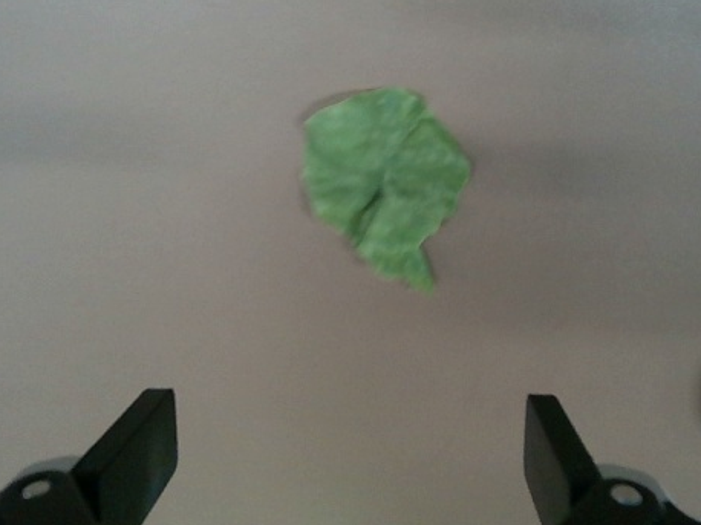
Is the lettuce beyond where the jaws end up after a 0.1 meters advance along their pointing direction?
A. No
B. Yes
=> B
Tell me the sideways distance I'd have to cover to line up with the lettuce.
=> 0.007 meters to the right
